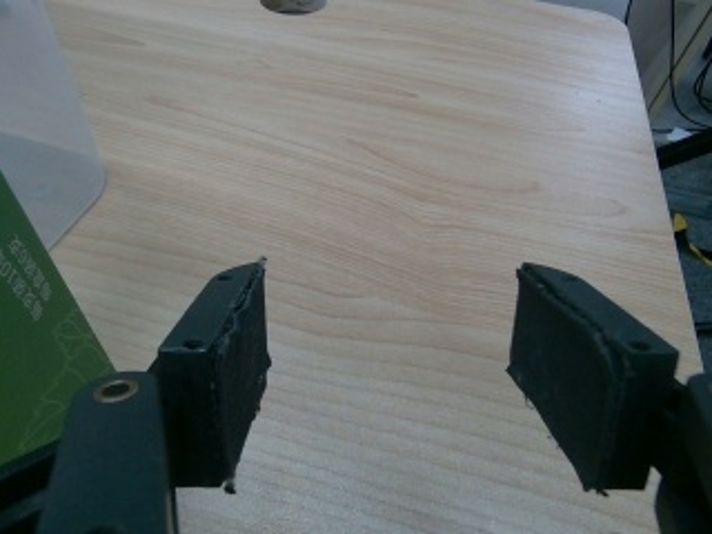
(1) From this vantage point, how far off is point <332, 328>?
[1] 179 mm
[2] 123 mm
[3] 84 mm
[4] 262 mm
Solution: [1] 179 mm
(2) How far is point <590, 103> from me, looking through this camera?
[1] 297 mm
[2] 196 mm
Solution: [1] 297 mm
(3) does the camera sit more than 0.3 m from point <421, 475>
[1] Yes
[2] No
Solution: [2] No
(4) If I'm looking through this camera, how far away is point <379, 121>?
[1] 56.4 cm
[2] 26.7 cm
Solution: [2] 26.7 cm
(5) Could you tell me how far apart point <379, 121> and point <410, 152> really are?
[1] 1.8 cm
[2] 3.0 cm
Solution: [2] 3.0 cm
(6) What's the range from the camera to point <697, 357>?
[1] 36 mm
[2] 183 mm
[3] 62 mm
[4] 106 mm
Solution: [2] 183 mm
